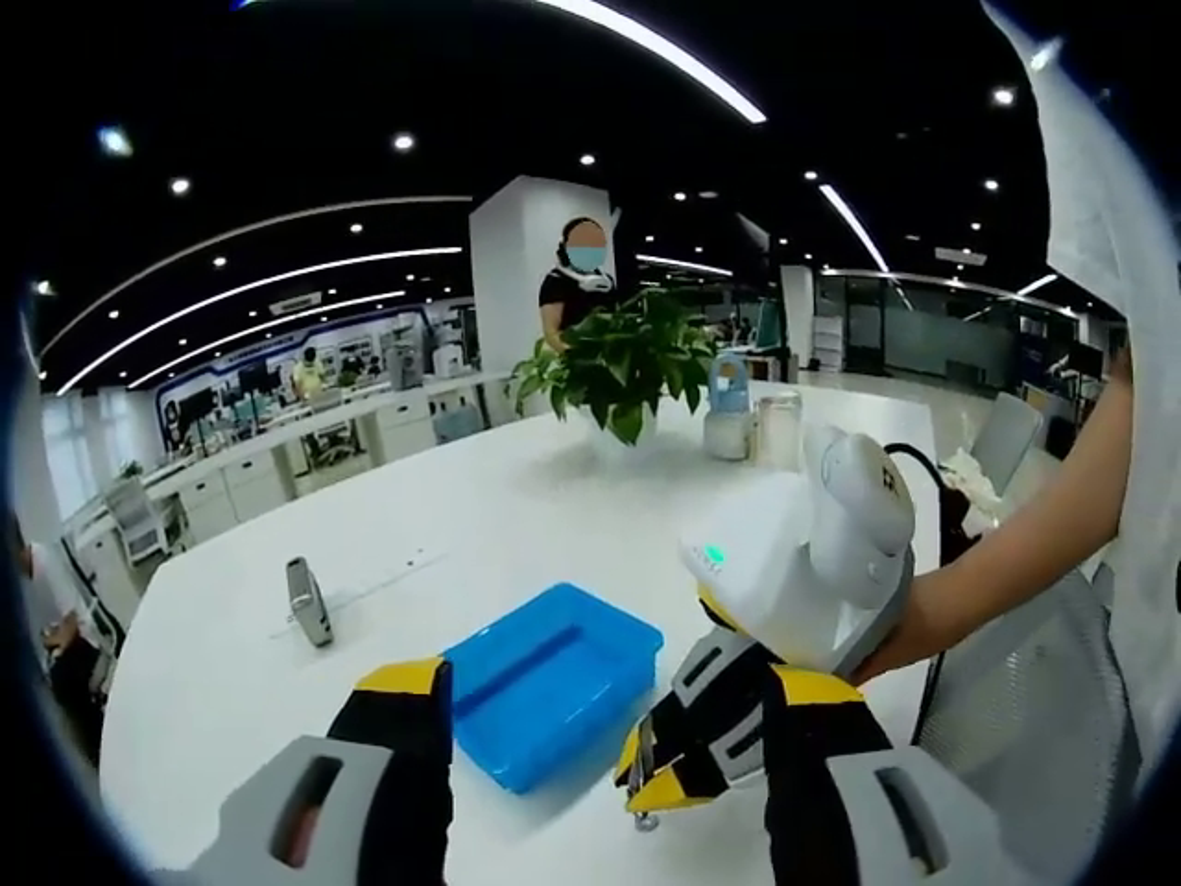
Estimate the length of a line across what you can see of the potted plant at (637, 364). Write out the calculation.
Real size ≈ 33.3 cm
Endpoints: (553, 411), (704, 328)
Apparent size = √((704 - 553)² + (411 - 328)²) = 172 px
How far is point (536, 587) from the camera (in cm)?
43.4
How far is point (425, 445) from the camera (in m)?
2.500
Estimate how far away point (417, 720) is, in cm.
6.8
